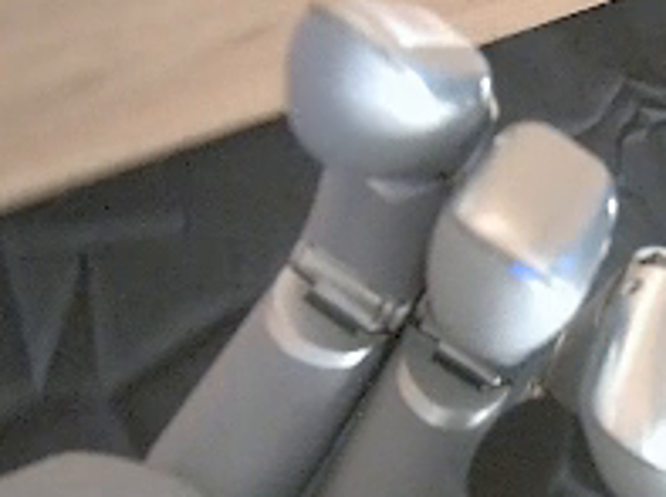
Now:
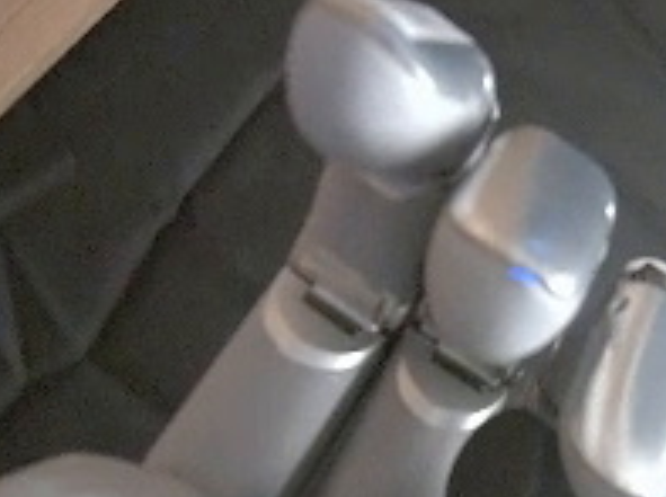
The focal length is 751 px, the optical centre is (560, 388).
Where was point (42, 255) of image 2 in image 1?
[114, 289]
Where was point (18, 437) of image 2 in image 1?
[5, 448]
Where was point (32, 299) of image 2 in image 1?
[85, 324]
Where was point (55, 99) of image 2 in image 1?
[191, 164]
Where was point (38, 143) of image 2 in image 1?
[158, 193]
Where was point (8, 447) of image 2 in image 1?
out of view
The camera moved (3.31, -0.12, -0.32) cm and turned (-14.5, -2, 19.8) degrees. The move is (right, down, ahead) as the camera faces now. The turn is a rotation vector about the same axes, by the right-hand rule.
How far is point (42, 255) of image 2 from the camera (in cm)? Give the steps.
Same point in image 1: (114, 289)
Lens distortion: small, but non-square pixels can throw off triangulation
Depth ≈ 43.6 cm
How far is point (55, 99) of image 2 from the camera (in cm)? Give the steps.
Same point in image 1: (191, 164)
Lens distortion: small, but non-square pixels can throw off triangulation
Depth ≈ 43.4 cm
